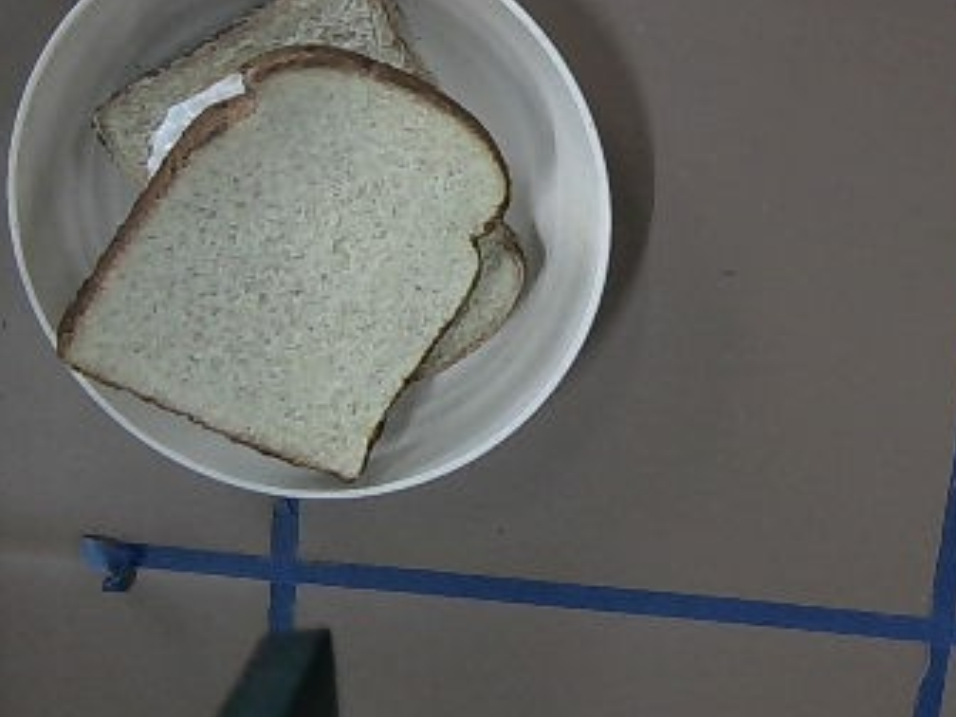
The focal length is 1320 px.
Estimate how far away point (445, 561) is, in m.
0.489
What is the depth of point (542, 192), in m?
0.453
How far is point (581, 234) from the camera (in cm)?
44.5
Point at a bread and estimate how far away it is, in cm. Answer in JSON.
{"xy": [294, 260], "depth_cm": 41.9}
